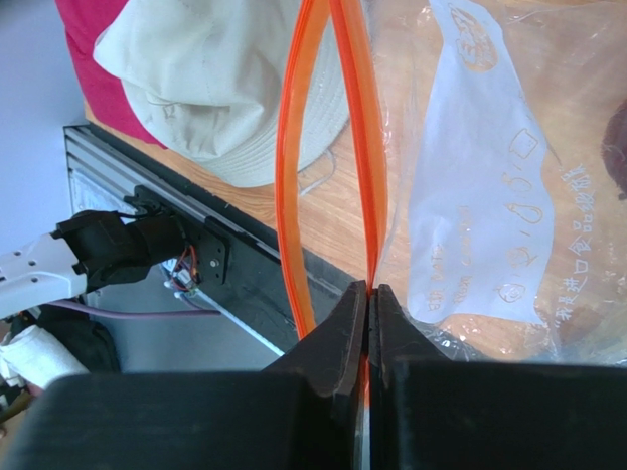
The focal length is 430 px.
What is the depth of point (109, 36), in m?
0.346
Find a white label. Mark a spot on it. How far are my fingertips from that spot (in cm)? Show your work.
Where the fingertips would meet: pixel (365, 290), depth ≈ 14.9 cm
White label: pixel (480, 208), depth ≈ 33.1 cm
Ahead = object depth − fingertip depth = 33.1 − 14.9 = 18.2 cm
Right of the fingertips ≈ 8.7 cm
Down from the fingertips ≈ -4.0 cm
Straight-line distance = √(ahead² + right² + down²) = √(18.2² + 8.7² + (-4.0)²) = 20.6 cm
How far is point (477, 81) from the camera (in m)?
0.319
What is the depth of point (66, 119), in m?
0.695
